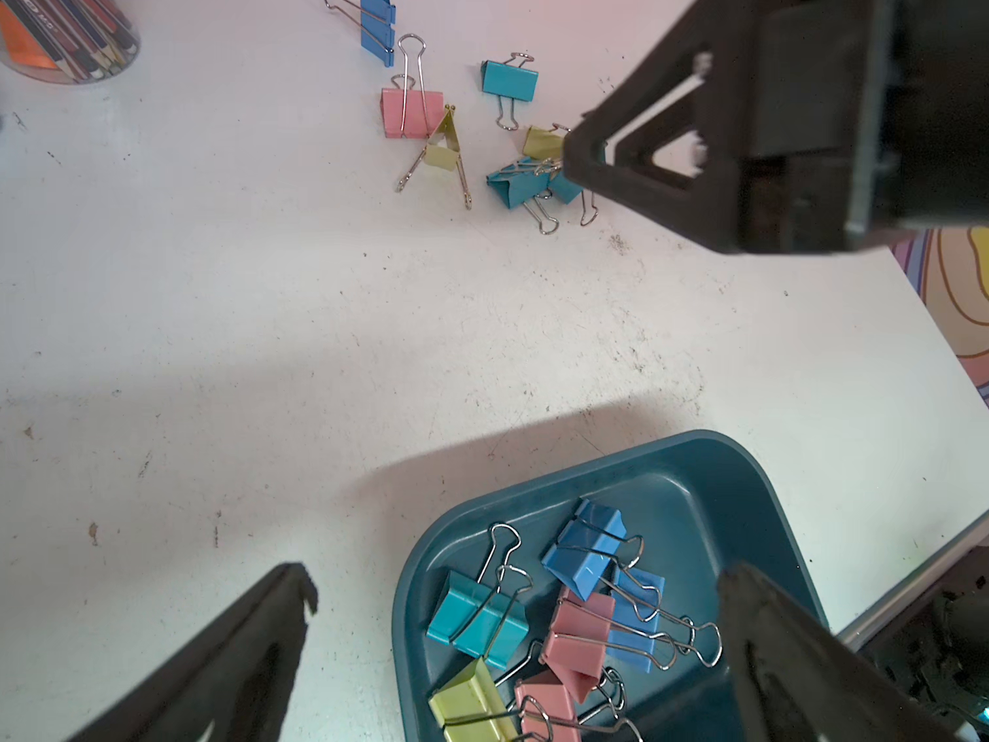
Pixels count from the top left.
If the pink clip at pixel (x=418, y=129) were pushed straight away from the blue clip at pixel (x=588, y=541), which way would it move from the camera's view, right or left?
left
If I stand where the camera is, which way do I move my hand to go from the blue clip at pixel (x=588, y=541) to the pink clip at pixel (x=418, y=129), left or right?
left
